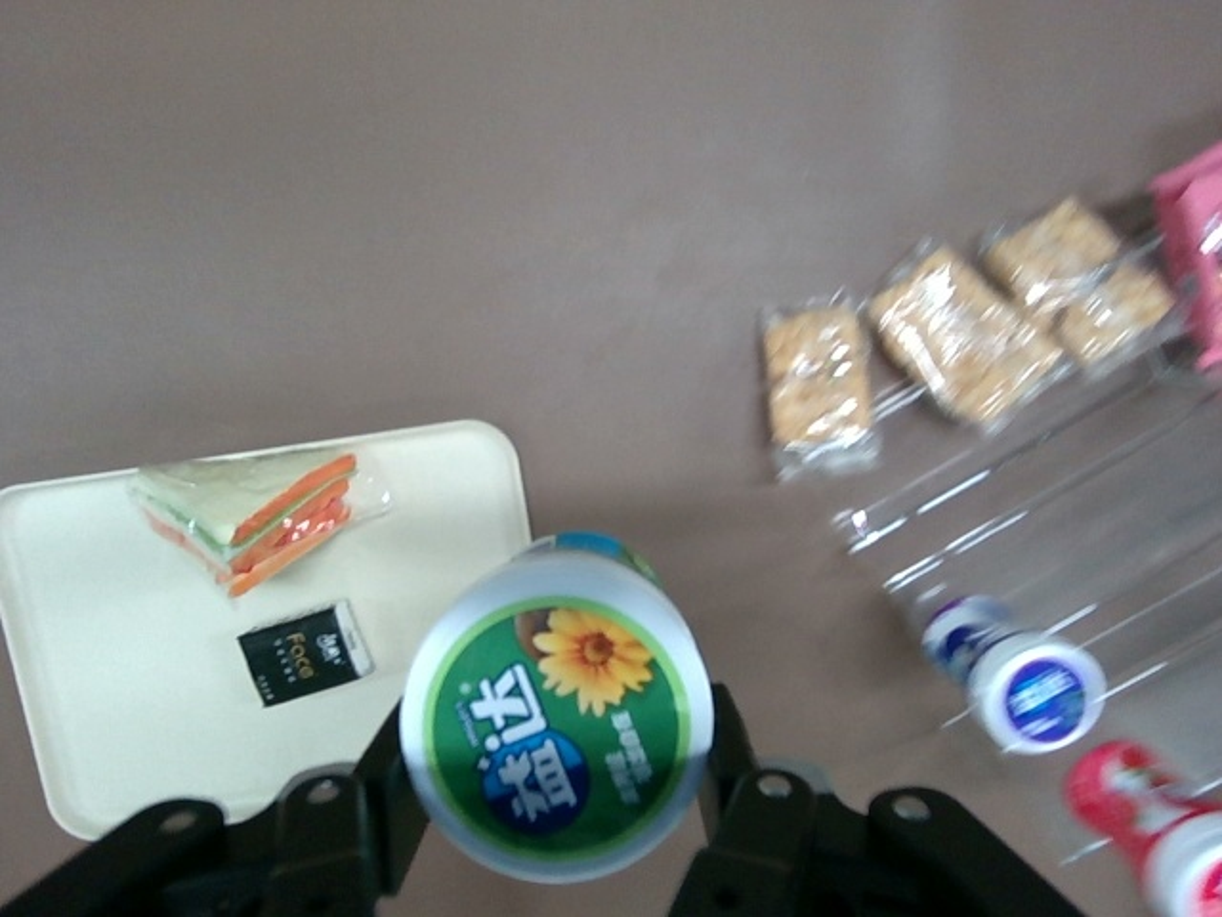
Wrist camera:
the green gum_width (centimetres) ... 5
distance the green gum seen at [558, 709] to the tray seen at [115, 631] (centimetres) ... 54
